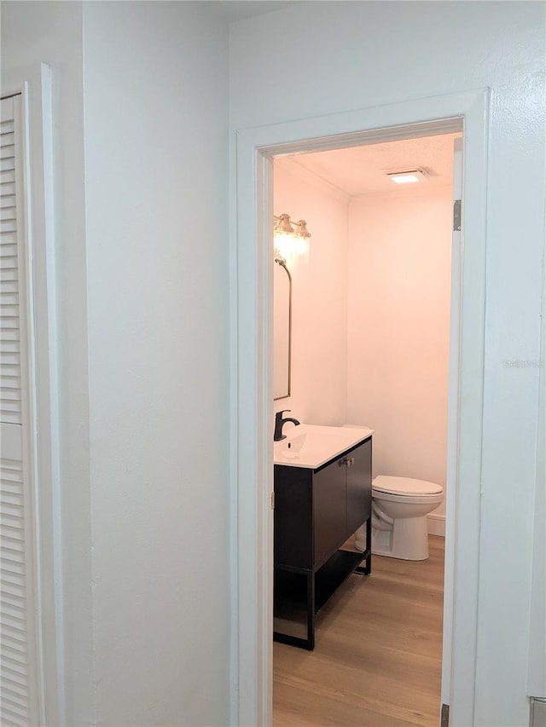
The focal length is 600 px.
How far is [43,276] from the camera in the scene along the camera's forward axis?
1479 mm

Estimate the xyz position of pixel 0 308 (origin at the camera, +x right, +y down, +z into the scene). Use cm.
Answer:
(-71, -14, 156)

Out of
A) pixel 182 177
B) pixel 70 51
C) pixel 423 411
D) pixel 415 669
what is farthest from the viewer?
pixel 423 411

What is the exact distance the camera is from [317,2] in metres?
1.83

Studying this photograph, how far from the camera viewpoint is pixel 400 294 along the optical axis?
4.44m

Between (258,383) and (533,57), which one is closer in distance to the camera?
(533,57)

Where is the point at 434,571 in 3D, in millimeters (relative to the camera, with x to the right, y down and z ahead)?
(1030, 1326, 3791)

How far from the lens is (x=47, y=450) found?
59.4 inches

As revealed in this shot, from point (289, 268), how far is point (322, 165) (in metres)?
0.67

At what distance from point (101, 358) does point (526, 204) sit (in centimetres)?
118

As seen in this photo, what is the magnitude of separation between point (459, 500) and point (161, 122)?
1.37 metres

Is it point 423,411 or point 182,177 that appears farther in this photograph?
point 423,411

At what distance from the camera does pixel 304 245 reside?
12.1 ft

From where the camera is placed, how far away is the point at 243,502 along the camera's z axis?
80.5 inches

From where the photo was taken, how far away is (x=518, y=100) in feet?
5.19

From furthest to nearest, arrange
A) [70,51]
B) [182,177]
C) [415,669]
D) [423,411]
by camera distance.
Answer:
[423,411] > [415,669] > [182,177] > [70,51]

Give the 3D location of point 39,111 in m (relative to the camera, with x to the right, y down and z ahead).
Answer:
(-0.57, -0.62, 1.46)

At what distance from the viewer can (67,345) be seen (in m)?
1.48

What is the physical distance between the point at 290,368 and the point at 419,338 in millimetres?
1238

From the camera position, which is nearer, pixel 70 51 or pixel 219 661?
pixel 70 51

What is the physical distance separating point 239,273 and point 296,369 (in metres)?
1.81

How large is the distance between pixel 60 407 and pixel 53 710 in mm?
795

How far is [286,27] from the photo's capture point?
6.18ft
